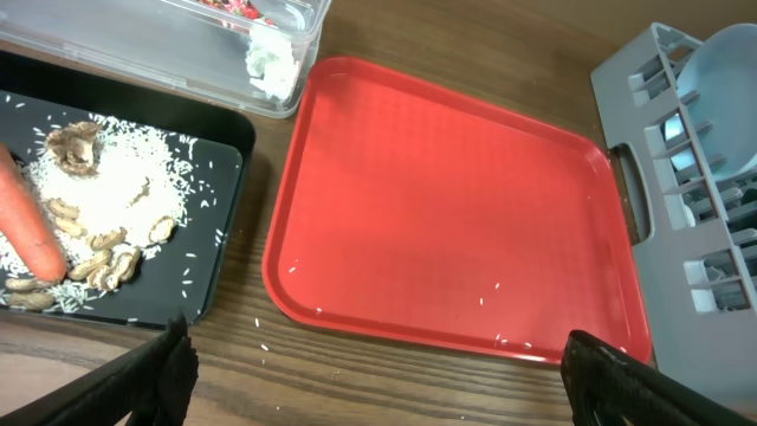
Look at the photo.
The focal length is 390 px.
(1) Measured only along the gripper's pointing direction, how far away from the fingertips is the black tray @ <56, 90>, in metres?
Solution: approximately 0.249 metres
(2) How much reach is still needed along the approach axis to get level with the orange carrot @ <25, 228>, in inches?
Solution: approximately 6.0 inches
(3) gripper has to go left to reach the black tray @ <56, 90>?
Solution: yes
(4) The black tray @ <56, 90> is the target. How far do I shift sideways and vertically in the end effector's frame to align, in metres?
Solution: left 0.262 metres, up 0.027 metres
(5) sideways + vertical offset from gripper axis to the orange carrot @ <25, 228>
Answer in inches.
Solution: left 9.4 inches, down 1.9 inches
